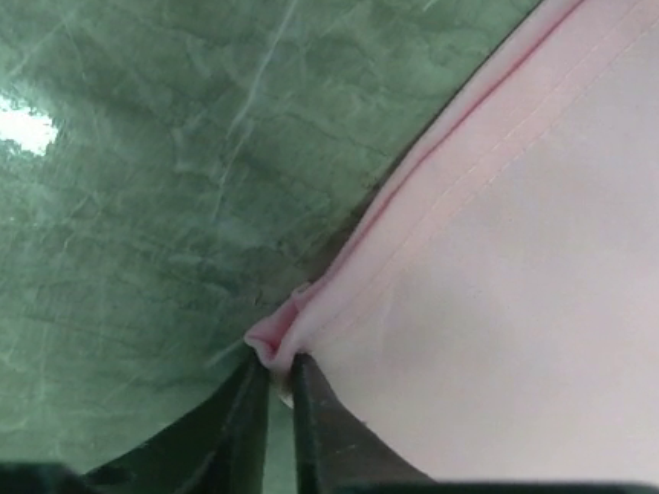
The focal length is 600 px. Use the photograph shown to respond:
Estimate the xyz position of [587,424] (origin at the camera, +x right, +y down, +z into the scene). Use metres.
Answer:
(0.082, 0.056, 0.188)

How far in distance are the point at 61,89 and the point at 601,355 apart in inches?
6.16

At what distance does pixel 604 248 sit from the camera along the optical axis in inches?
6.20

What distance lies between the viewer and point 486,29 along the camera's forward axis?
0.13 m

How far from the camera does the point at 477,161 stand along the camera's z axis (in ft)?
0.45

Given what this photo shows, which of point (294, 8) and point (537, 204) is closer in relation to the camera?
point (294, 8)

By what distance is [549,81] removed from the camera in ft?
0.44

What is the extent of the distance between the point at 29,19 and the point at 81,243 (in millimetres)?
44

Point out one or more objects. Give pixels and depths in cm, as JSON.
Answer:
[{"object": "pink hem", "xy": [275, 334], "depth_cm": 14.5}]

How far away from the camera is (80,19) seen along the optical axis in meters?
0.11

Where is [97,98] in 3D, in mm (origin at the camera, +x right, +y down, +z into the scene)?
(-44, -28, 113)

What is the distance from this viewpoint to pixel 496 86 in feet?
0.44

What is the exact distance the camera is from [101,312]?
0.434 ft

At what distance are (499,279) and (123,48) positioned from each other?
10.3 cm

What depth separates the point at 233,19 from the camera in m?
0.11

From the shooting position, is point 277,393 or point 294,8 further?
point 277,393

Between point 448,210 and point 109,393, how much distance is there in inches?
3.65

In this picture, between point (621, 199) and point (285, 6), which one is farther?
point (621, 199)
